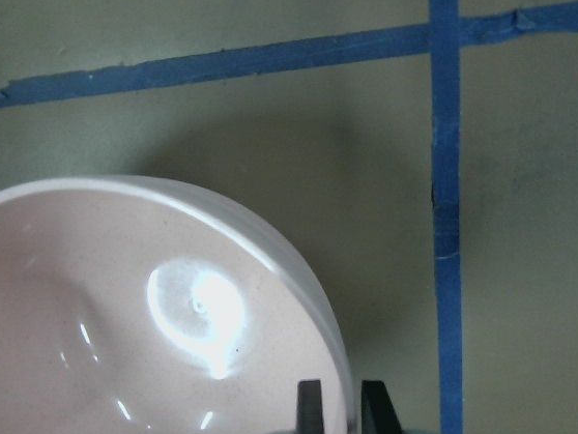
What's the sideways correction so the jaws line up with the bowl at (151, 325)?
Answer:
Approximately 7.6 cm left.
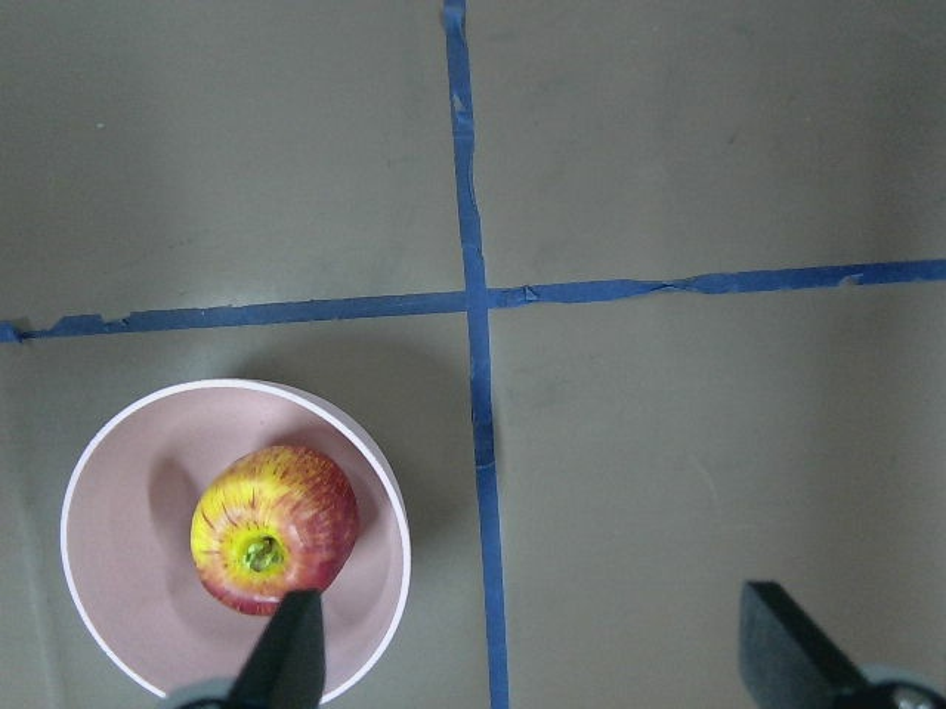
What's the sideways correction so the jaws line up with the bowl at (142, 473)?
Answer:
Approximately 17.0 cm left.
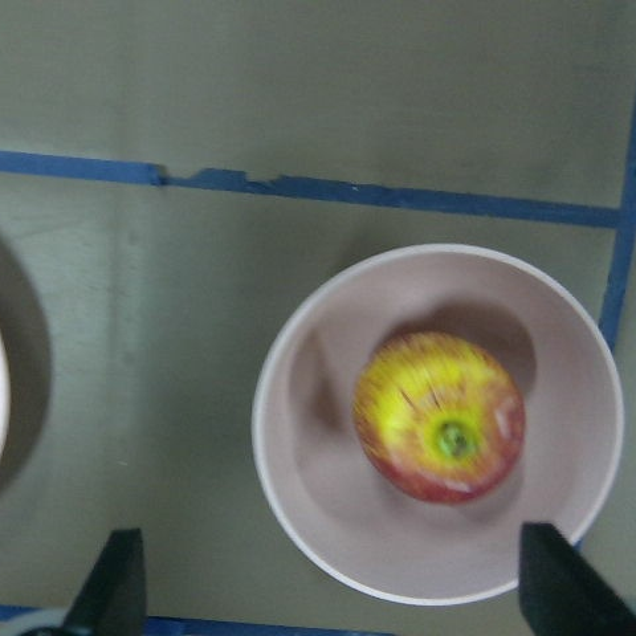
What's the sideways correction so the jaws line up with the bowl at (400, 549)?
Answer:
Approximately 4.5 cm right.
